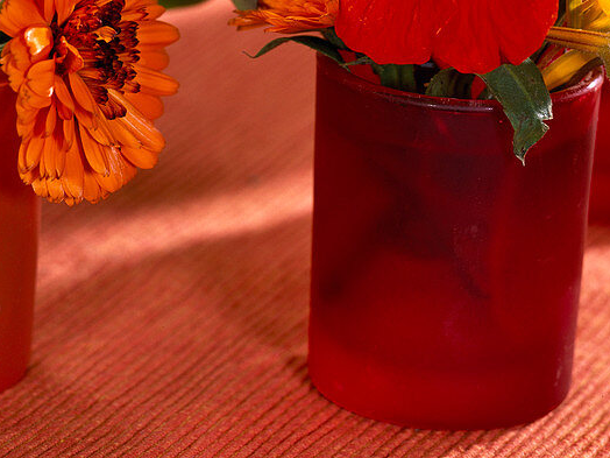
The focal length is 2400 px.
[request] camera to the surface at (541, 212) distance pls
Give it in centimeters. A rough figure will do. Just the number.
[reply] 49
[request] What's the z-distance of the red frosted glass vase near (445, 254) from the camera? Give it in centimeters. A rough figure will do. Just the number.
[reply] 49
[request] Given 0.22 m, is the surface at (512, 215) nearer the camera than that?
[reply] nope
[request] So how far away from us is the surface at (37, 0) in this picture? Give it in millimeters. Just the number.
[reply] 466
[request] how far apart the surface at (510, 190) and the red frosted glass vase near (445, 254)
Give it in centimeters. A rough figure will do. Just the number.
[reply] 2
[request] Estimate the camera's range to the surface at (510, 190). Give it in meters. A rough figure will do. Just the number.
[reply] 0.49
